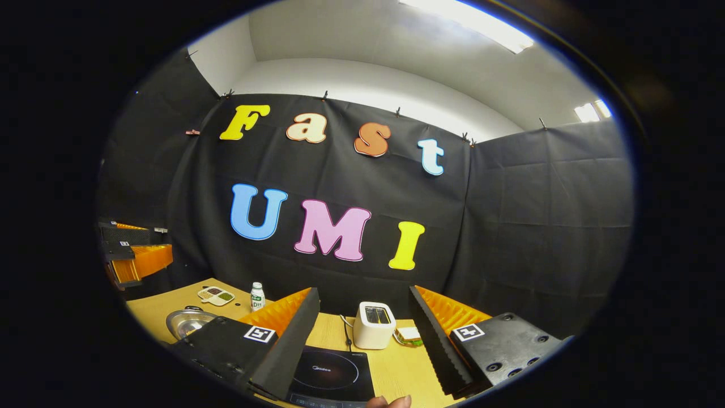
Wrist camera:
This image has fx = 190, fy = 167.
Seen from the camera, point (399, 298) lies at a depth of 0.969 meters.
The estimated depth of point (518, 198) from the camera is 0.756 meters.
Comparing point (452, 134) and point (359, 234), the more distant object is point (452, 134).
